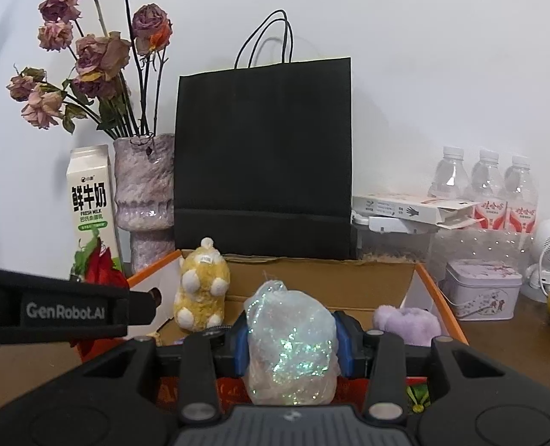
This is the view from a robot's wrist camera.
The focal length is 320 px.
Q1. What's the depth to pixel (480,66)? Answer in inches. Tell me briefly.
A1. In camera coordinates, pixel (480,66) has a depth of 15.5 in.

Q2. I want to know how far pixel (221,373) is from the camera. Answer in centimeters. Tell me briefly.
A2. The z-distance from the camera to pixel (221,373) is 9.0 cm.

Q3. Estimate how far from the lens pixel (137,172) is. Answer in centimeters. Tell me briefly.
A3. The distance between the lens and pixel (137,172) is 44.2 cm.

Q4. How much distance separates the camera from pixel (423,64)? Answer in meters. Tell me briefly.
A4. From where the picture was taken, pixel (423,64) is about 0.423 m away.

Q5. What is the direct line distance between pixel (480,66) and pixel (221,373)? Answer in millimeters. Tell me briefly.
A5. The distance of pixel (480,66) from pixel (221,373) is about 556 mm.

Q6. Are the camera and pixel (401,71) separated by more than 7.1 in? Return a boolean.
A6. true

